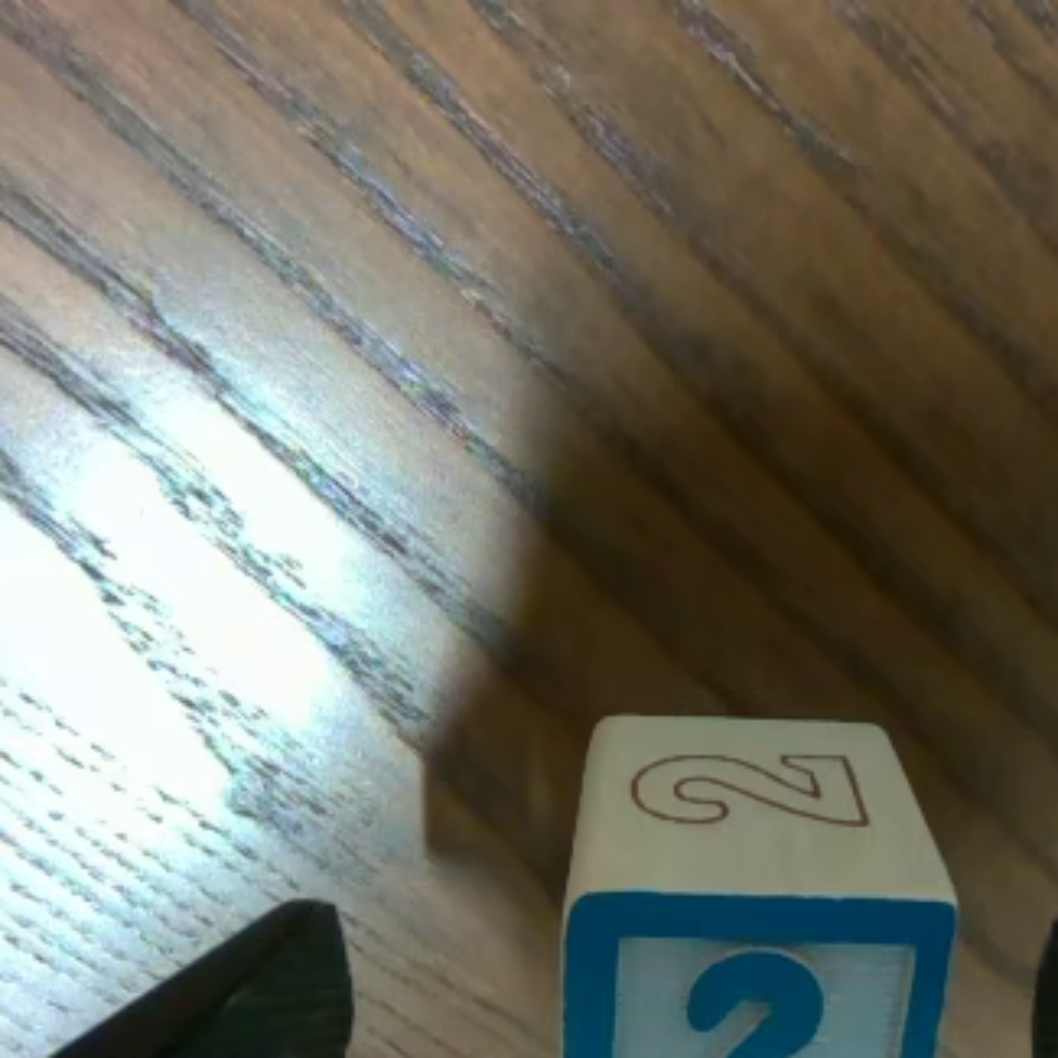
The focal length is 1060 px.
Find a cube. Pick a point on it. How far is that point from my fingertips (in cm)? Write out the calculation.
Where the fingertips would meet: at (671, 961), depth ≈ 9.5 cm
Cube: at (756, 893), depth ≈ 7.8 cm
Ahead = object depth - fingertip depth = 7.8 - 9.5 = -1.7 cm
Right of the fingertips ≈ 0.6 cm
Down from the fingertips ≈ -1.1 cm
Total distance = sqrt(ahead^2 + right^2 + down^2) = sqrt((-1.7)^2 + 0.6^2 + (-1.1)^2) = 2.1 cm
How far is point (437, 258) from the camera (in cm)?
9.2
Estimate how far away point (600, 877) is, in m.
0.08
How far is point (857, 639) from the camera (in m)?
0.10
